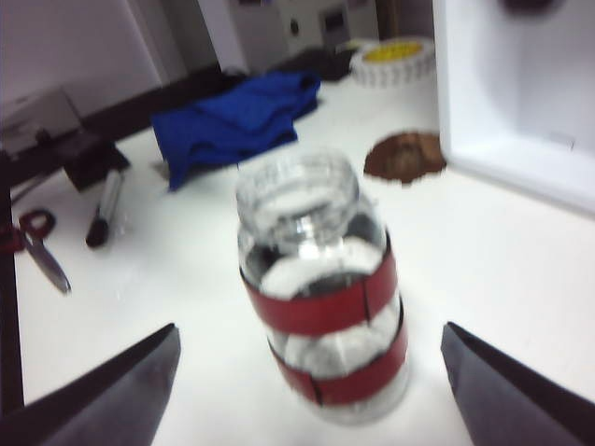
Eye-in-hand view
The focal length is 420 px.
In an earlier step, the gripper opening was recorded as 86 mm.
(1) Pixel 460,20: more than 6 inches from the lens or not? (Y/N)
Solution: Y.
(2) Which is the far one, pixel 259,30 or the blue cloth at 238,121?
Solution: Pixel 259,30.
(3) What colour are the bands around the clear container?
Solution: Red
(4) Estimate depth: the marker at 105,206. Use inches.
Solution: 17.5 inches.
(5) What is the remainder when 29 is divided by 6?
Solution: The remainder is 5.
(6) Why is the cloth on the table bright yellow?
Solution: The cloth is not yellow; it is blue.
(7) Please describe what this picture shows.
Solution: A clear container with two bands around it stands on a white surface between two dark gripper fingers, with scissors, a cloth, a roll of tape and other items behind it.
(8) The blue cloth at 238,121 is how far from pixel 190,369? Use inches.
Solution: 12.7 inches.
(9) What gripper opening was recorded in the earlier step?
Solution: 86 mm
